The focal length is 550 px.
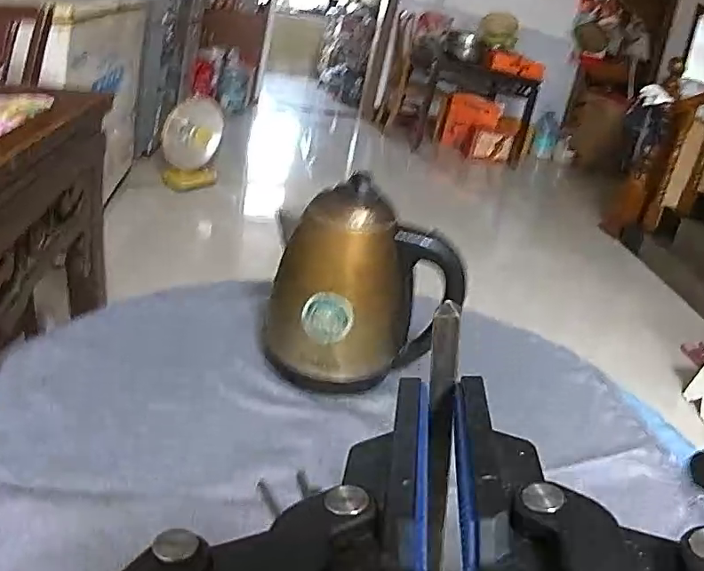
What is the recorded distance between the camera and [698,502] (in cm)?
51.0

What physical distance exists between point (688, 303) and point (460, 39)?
249.7 cm

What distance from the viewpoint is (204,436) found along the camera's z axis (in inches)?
20.49

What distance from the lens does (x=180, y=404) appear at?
21.72 inches

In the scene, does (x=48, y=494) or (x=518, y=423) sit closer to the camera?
(x=48, y=494)

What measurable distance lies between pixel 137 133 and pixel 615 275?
2.68 meters

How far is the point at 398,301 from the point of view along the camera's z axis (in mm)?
599

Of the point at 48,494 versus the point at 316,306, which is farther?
the point at 316,306

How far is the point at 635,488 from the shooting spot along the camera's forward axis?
529mm

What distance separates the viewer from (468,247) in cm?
263.6

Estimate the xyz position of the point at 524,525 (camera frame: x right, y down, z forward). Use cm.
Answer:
(2.5, 3.7, 7.4)

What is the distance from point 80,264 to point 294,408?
561mm

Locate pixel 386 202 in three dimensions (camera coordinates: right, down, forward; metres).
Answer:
(0.036, -0.088, 0.574)

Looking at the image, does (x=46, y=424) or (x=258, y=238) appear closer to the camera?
(x=46, y=424)

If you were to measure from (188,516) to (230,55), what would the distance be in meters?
4.28

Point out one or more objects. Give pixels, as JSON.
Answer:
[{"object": "thin flat steel utensil handle", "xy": [442, 444]}]

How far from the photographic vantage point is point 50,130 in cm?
63.0

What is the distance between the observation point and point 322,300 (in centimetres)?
56.8
